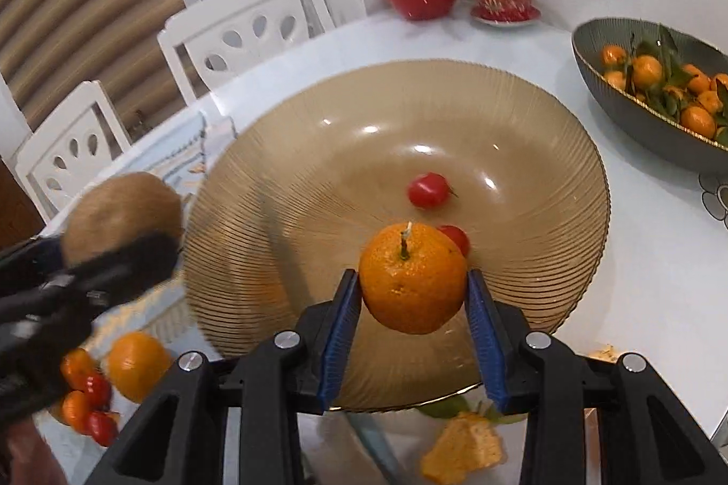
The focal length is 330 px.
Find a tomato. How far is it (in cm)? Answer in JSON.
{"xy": [430, 189], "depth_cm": 24.0}
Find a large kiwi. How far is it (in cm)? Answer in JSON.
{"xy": [130, 206], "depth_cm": 8.6}
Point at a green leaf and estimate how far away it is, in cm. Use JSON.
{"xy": [444, 409], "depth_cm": 16.0}
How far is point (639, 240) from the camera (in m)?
0.208
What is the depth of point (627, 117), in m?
0.222
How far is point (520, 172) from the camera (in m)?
0.232
